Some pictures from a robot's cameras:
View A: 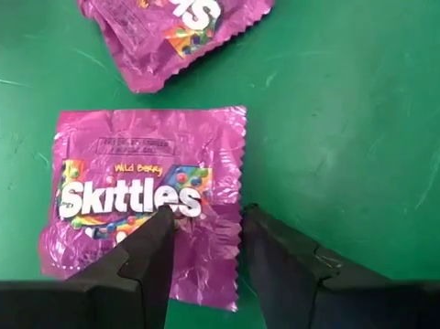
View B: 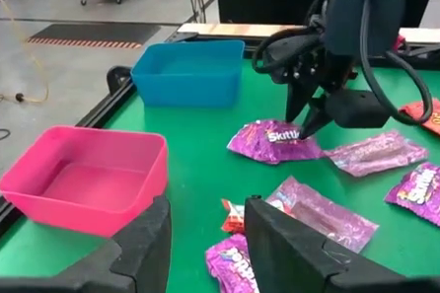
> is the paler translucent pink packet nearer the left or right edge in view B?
right
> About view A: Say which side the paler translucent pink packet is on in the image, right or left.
left
